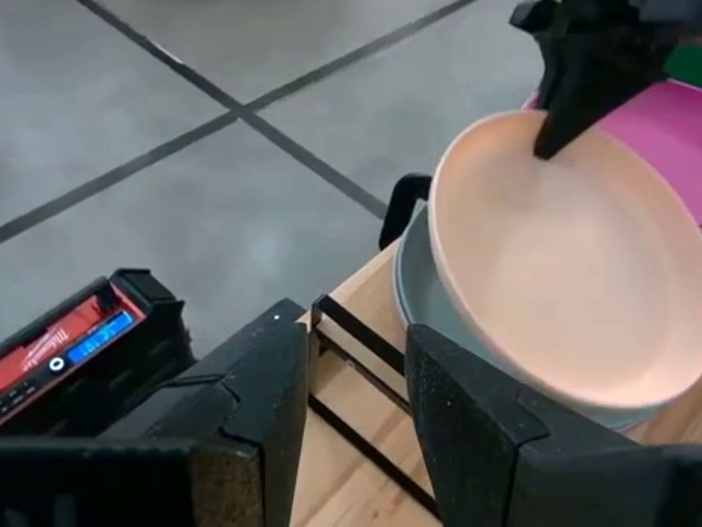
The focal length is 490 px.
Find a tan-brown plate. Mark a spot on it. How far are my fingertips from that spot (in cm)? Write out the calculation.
Where the fingertips would meet: at (363, 346), depth ≈ 11.0 cm
Tan-brown plate: at (577, 267), depth ≈ 29.2 cm
Forward = object depth - fingertip depth = 29.2 - 11.0 = 18.2 cm
Right of the fingertips ≈ 14.6 cm
Down from the fingertips ≈ -1.6 cm
Distance = √(forward² + right² + down²) = √(18.2² + 14.6² + (-1.6)²) = 23.4 cm
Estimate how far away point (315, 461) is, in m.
0.411
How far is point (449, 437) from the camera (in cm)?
8.0
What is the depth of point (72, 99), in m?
2.123
